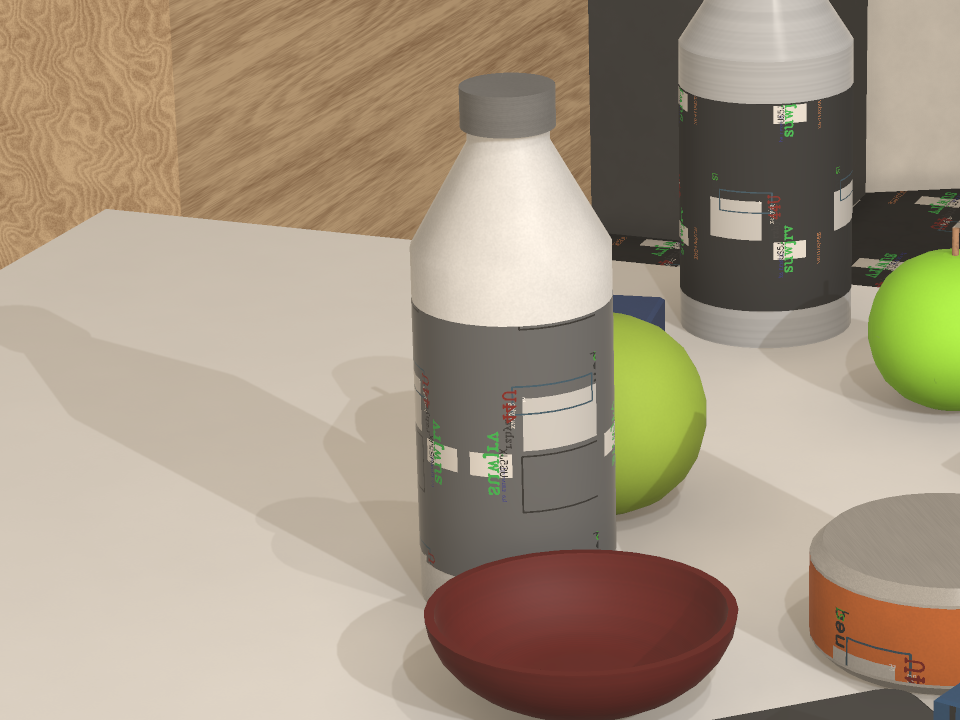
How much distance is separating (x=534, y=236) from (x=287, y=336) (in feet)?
1.068

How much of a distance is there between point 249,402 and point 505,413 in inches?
9.70

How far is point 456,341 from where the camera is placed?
105.8cm

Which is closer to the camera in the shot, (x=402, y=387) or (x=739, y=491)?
(x=739, y=491)

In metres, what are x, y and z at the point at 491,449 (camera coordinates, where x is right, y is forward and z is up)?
(0.004, 1.065, -0.028)

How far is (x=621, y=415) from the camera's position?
44.61 inches

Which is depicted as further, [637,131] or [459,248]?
[637,131]

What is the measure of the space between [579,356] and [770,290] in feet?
0.898

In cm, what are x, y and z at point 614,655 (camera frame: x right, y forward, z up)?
(4.1, 105.2, -9.1)

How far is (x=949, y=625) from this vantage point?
1016 mm

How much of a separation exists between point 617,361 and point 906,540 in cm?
13.3

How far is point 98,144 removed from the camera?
2.268m

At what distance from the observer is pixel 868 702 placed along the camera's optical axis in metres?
1.006

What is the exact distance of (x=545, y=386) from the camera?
3.473 feet

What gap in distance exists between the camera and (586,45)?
2.922 metres

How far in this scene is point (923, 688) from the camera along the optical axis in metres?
1.025

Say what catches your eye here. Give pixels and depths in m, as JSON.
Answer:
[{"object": "bowl", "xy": [581, 631], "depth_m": 1.064}]

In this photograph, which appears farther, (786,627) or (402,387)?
(402,387)
